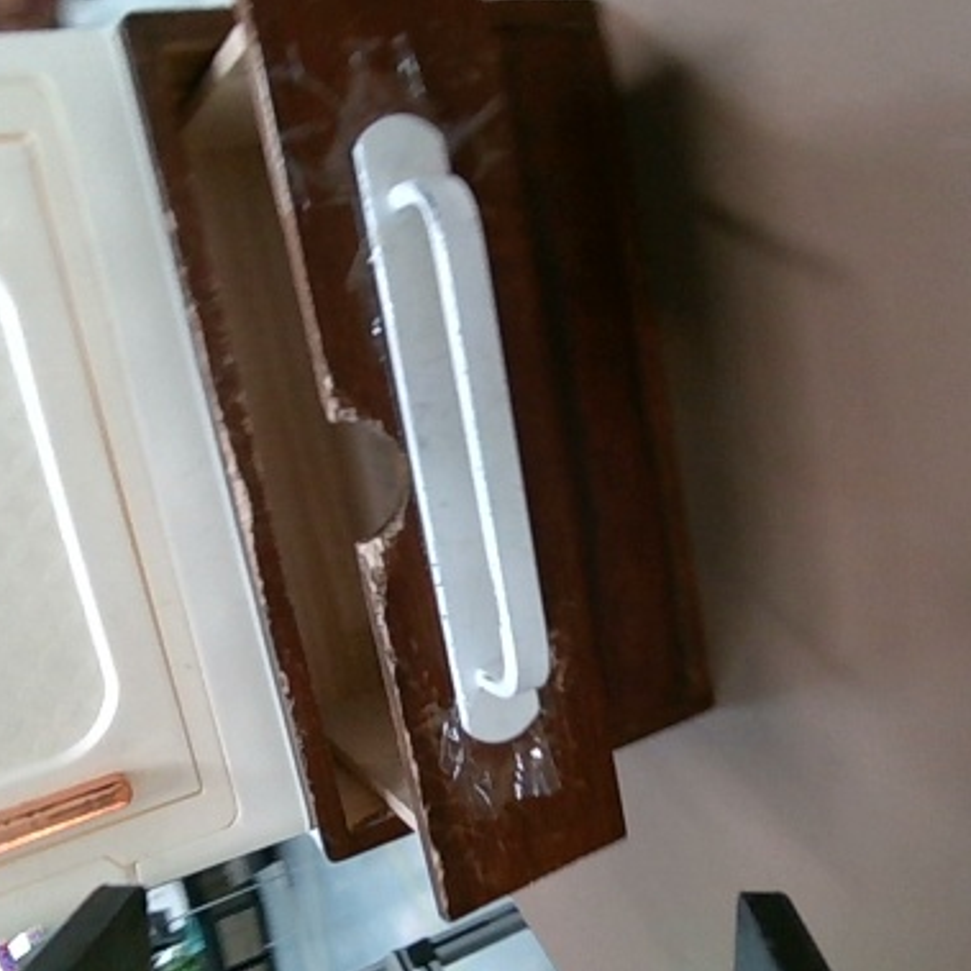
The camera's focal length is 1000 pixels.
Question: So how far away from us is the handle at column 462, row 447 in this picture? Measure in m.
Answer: approx. 0.322m

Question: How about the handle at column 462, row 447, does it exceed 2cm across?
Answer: yes

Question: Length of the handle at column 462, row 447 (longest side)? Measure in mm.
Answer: approx. 214mm

